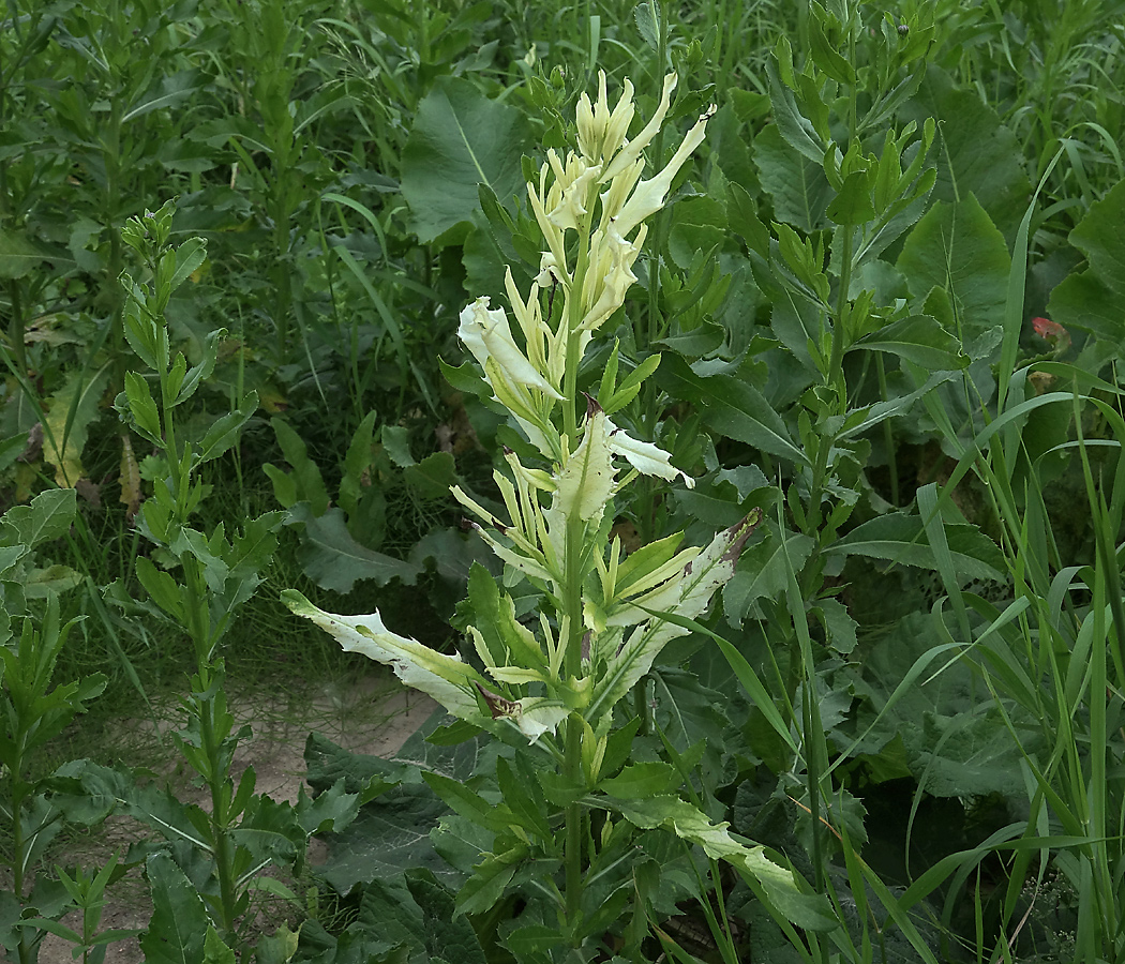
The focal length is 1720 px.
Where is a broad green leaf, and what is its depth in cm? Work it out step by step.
Position in the image: (733, 854)
Edges: (615, 800), (838, 923)
Apparent size = sqrt((838 - 615)^2 + (923 - 800)^2) = 255 px
True size: about 17.5 cm
Depth = focal length * true size / apparent size = 1720 * 17.5 / 255 = 118.0 cm
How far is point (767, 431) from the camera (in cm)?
156.2
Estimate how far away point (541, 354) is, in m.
1.128
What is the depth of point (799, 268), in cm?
148.3
